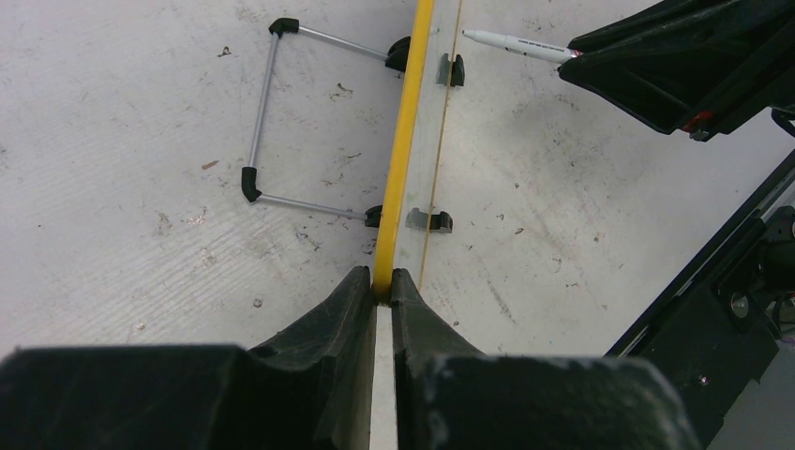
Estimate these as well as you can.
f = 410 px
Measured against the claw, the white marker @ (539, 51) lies right.
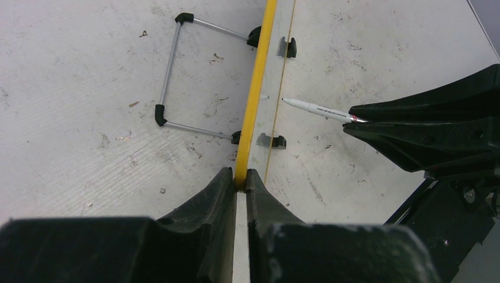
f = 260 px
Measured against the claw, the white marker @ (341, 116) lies right.
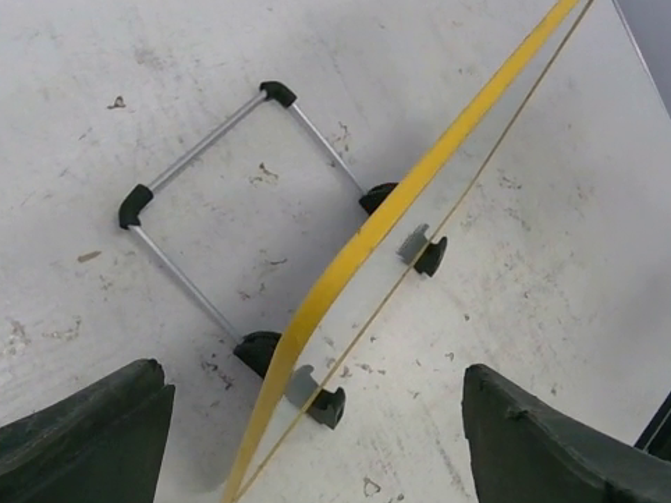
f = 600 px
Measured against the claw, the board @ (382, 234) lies right.
